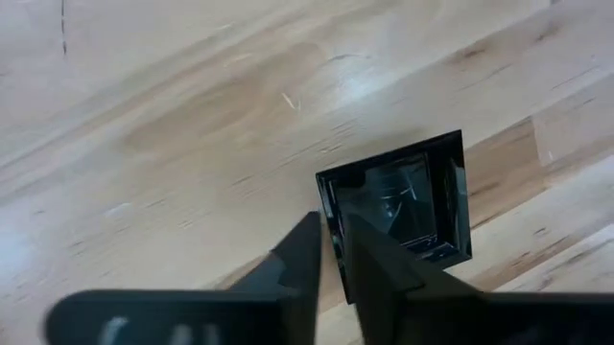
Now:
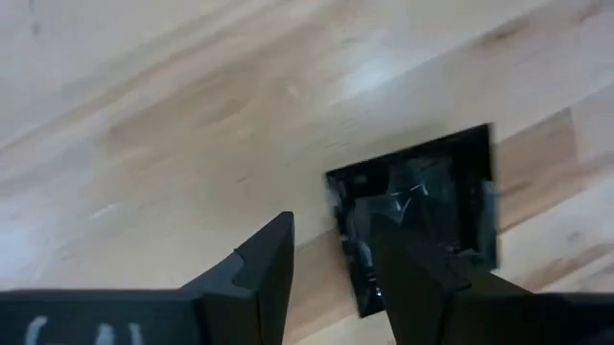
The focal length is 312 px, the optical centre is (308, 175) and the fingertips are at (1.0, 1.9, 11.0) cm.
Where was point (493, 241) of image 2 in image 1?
[468, 236]
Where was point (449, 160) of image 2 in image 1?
[427, 162]
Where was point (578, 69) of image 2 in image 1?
[538, 83]
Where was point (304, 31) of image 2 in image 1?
[300, 49]
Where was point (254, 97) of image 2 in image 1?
[254, 107]
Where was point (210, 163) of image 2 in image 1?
[214, 165]
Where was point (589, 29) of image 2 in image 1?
[547, 47]
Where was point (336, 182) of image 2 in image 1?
[325, 182]
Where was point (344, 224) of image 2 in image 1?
[334, 219]
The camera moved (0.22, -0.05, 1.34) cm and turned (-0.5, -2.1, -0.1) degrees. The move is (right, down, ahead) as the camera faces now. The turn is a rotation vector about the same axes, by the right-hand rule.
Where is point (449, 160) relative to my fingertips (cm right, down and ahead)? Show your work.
Match in image 1: (427, 162)
Lens distortion: small
Without the rotation = (427, 162) rotated by (0.5, 2.1, 0.1) degrees = (440, 159)
Parallax in x = 440 - 449 = -9 px, too small to triangulate
Depth by eye ~ 11.9 cm
Right of the camera = (x - centre x) * depth / focal length = (449 - 308) * 11.9 / 312 = 5.4 cm
Down from the camera = (y - centre y) * depth / focal length = (160 - 175) * 11.9 / 312 = -0.6 cm
Offset = (right, down, depth) - fingertips = (5.4, -0.6, 11.9) - (1.0, 1.9, 11.0) = (4.4, -2.5, 0.9) cm
Between the fingers? no
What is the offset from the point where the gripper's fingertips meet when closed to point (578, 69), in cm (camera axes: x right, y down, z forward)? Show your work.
Match in image 1: (538, 83)
Lens distortion: small
Without the rotation = (538, 83) rotated by (0.5, 2.1, 0.1) degrees = (557, 78)
Parallax in x = 557 - 578 = -21 px
Pixels from centre = 557 - 308 = 249 px
Depth = (focal length * move right - pixels from centre * move ahead) / parallax = (312 * 0.22 - 249 * 1.34) / (-21) = (68.64 - 333.66) / (-21) = -265.02 / (-21) = 12.6 cm
Right of the camera = (x - centre x) * depth / focal length = (578 - 308) * 12.6 / 312 = 10.9 cm
Down from the camera = (y - centre y) * depth / focal length = (69 - 175) * 12.6 / 312 = -4.3 cm
Offset = (right, down, depth) - fingertips = (10.9, -4.3, 12.6) - (1.0, 1.9, 11.0) = (9.9, -6.2, 1.6) cm
Between the fingers? no
